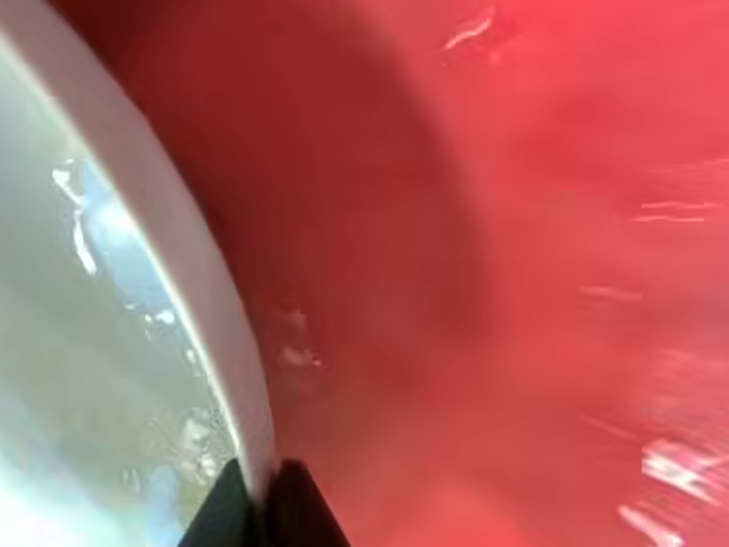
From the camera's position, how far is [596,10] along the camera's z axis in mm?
89

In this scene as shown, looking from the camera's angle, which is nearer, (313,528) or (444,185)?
(313,528)

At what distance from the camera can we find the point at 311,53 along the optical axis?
0.322ft

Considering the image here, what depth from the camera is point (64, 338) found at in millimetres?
108

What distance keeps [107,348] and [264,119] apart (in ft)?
0.16

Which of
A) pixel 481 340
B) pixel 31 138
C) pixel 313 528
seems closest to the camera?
pixel 313 528

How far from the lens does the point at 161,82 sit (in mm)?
105

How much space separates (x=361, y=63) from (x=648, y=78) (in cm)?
4.0

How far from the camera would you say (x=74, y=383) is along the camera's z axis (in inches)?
4.36

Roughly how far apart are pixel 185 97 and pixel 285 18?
2.3cm

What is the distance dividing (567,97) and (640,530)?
3.11 inches

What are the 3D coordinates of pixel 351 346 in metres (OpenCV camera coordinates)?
(-0.003, 0.014, 0.119)

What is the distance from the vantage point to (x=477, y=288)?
0.358 ft

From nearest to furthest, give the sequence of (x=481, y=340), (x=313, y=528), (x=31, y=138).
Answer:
(x=313, y=528) < (x=31, y=138) < (x=481, y=340)

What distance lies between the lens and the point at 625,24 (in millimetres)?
89

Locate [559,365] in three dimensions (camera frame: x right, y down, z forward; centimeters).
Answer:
(3.2, 1.5, 11.2)

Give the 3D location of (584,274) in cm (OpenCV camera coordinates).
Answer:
(3.4, 0.0, 10.5)

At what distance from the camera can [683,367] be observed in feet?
0.35

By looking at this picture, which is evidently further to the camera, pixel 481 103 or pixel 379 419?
pixel 379 419

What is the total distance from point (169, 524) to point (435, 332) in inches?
2.39

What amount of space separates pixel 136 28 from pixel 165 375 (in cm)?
5.9

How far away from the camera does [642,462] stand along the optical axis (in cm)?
11.7

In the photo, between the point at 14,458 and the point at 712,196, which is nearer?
the point at 712,196
